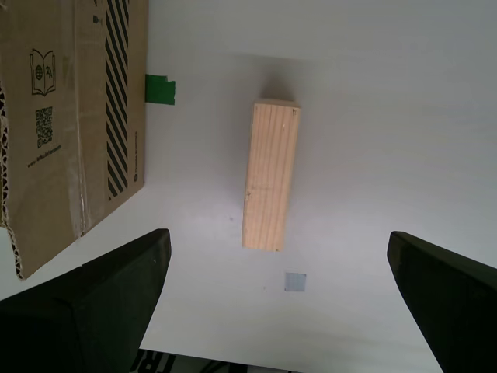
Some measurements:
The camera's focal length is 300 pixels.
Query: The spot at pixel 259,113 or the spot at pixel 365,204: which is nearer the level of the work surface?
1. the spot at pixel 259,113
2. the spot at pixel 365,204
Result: 2. the spot at pixel 365,204
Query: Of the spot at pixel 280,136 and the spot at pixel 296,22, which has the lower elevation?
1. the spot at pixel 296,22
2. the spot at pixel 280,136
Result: 1. the spot at pixel 296,22
